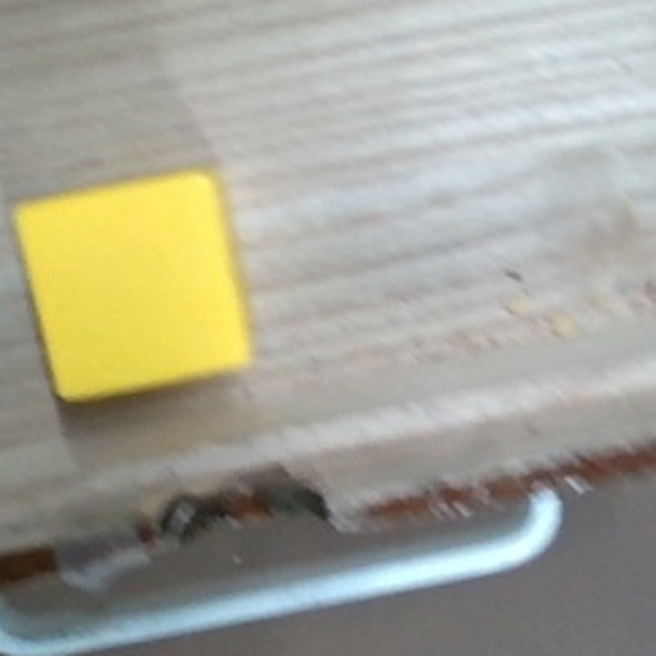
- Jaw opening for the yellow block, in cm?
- 5.0cm.
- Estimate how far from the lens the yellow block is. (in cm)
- 25.5cm.
